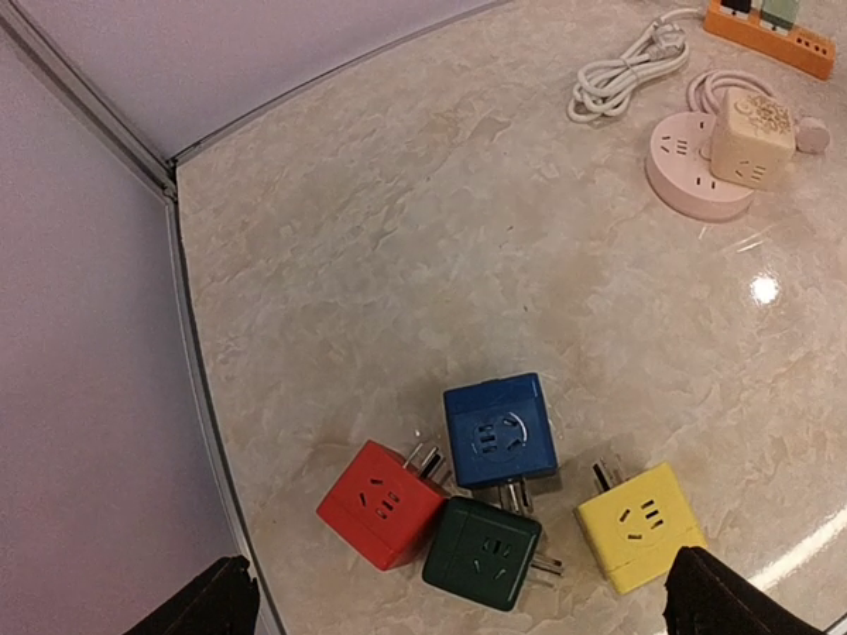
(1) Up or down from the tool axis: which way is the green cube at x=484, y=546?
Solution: Down.
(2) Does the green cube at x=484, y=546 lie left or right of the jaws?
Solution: Right.
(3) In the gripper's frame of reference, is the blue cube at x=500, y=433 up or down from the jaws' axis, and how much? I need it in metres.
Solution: Down: 0.087 metres.
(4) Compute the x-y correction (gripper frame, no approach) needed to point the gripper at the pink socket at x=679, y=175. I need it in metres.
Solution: Right: 0.181 metres, up: 0.048 metres.
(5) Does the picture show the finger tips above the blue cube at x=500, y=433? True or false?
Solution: False.
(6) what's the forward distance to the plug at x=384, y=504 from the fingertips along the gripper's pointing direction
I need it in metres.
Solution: 0.150 metres.
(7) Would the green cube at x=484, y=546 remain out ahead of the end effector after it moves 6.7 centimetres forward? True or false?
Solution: True.
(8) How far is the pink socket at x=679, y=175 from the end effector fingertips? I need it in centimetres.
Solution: 36.5 centimetres.
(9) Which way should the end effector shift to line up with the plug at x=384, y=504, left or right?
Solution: Left.
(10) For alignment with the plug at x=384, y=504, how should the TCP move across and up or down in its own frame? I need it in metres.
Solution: Left: 0.041 metres, down: 0.125 metres.
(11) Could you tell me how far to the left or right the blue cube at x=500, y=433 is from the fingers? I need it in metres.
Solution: Right: 0.027 metres.
